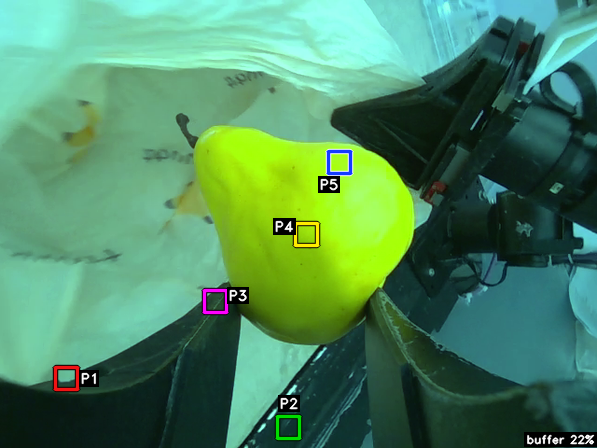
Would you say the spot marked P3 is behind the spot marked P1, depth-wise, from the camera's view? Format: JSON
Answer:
{"value": false}
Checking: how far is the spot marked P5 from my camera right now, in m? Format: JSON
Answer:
{"value_m": 0.120}
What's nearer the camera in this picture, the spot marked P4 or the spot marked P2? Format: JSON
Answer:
{"value": "spot marked P4"}
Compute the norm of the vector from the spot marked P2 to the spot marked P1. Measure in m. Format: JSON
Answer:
{"value_m": 0.186}
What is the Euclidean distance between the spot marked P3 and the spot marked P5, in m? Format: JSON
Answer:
{"value_m": 0.056}
